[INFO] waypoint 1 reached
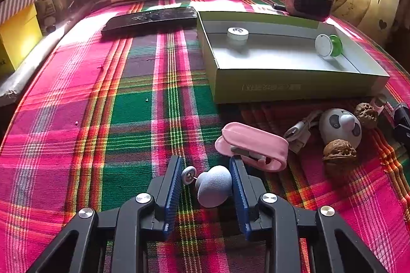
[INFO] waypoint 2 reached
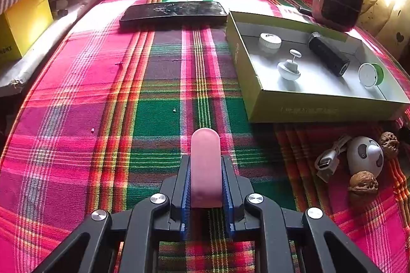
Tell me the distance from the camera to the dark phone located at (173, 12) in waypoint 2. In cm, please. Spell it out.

Twenty-six centimetres.

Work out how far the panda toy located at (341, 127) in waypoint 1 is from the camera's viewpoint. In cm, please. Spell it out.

Thirteen centimetres.

